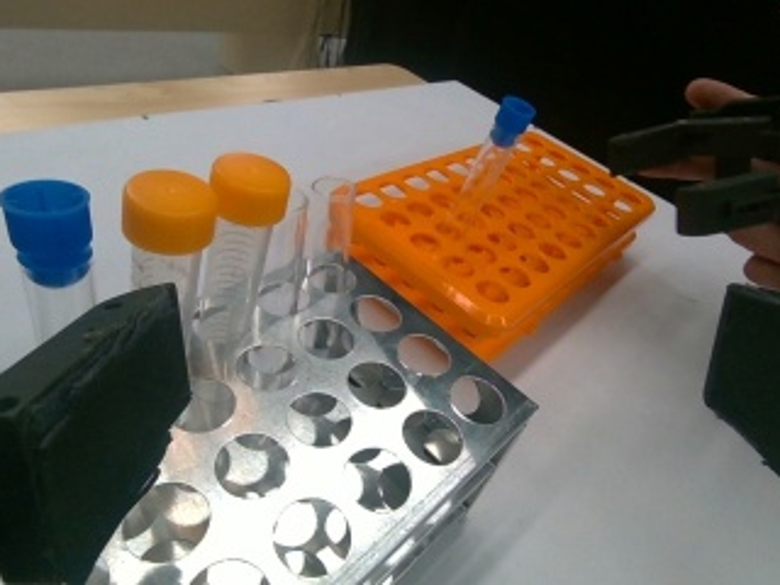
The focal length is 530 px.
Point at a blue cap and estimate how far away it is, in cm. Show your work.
Pixel: (42, 203)
Edges: (42, 180), (50, 287)
Size in the image = sqrt((50 - 42)^2 + (287 - 180)^2) = 107 px
Real size ≈ 2.4 cm
Depth = focal length * real size / size in the image = 530 * 2.4 / 107 = 11.9 cm
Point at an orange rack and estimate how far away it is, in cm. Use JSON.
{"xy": [486, 266], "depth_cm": 27.9}
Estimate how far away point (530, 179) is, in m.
0.376
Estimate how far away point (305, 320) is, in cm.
17.8
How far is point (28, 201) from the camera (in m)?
0.113
